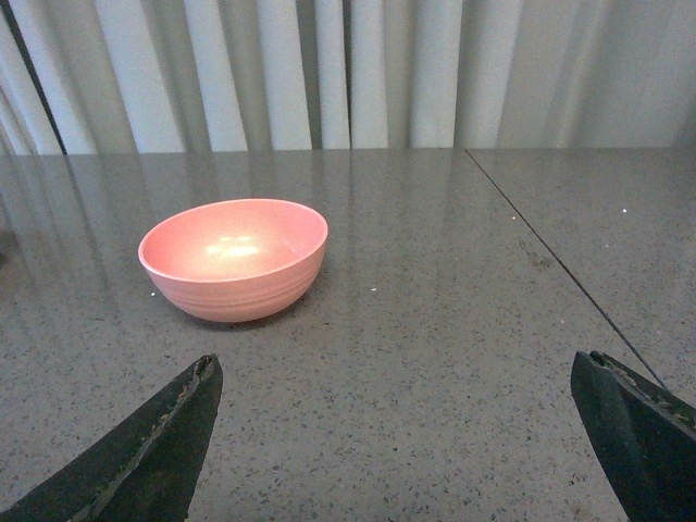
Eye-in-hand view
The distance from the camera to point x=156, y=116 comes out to 690 millimeters.
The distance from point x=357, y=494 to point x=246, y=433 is 67 millimeters.
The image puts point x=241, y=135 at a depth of 712 millimeters.
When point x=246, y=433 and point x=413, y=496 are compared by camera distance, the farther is point x=246, y=433.
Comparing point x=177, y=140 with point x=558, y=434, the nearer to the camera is point x=558, y=434.
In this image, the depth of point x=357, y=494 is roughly 197 millimeters.
